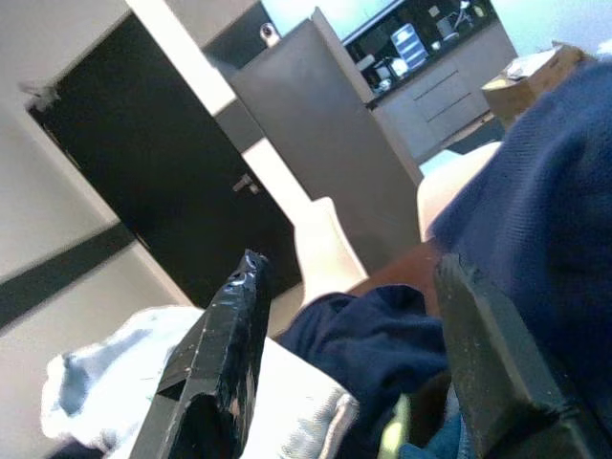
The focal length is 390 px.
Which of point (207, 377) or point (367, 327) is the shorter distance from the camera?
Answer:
point (207, 377)
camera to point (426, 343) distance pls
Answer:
0.302 m
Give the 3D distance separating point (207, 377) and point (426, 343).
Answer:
0.267 m
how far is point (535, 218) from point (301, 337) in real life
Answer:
0.237 m
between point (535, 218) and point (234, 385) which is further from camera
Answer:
point (535, 218)
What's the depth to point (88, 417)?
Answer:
0.326 m
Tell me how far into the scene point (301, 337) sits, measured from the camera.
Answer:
0.307 m
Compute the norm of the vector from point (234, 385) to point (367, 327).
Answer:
0.240 m
